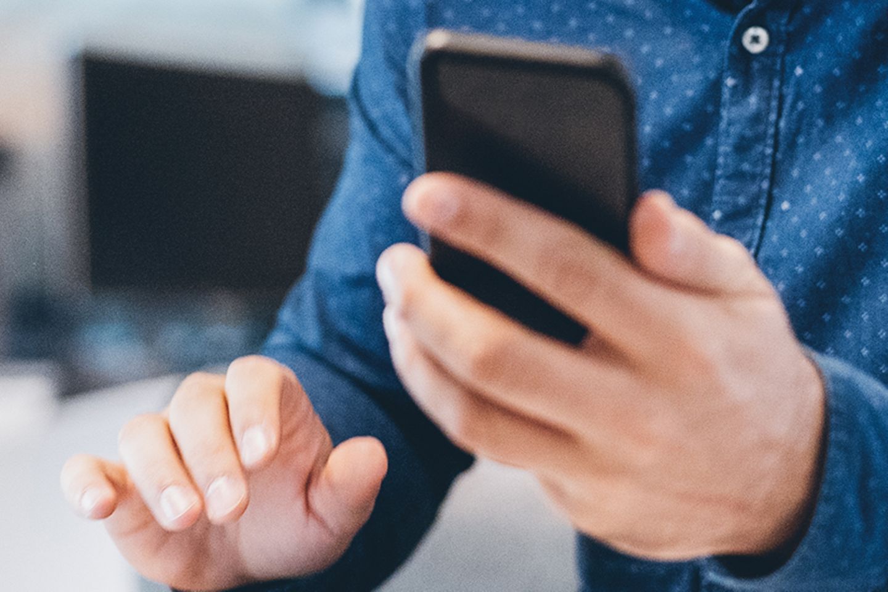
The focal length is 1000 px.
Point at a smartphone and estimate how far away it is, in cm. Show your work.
Location: (526, 147)
Opposite edges: (492, 37), (583, 338)
Span in the image = sqrt((583 - 492)**2 + (338 - 37)**2) = 314 px
Actual span ~ 10.7 cm
Depth = focal length * actual span / span in the image = 1000 * 10.7 / 314 = 34.1 cm
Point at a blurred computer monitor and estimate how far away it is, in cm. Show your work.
Location: (203, 174)
Opposite edges: (84, 161), (331, 185)
Span in the image = sqrt((331 - 84)**2 + (185 - 161)**2) = 248 px
Actual span ~ 32.5 cm
Depth = focal length * actual span / span in the image = 1000 * 32.5 / 248 = 131.0 cm
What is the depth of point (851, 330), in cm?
59.2
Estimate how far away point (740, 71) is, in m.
0.584
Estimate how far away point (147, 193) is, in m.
1.246
